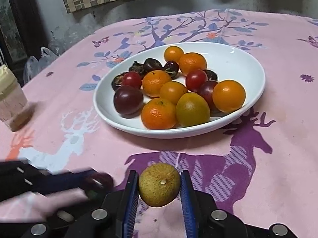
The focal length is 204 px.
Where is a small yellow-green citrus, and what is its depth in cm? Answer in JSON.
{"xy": [159, 185], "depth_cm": 10.9}
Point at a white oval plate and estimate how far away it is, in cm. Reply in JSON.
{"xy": [251, 66], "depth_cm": 28.0}
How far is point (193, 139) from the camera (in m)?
0.23
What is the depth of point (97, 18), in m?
1.20
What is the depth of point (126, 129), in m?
0.22
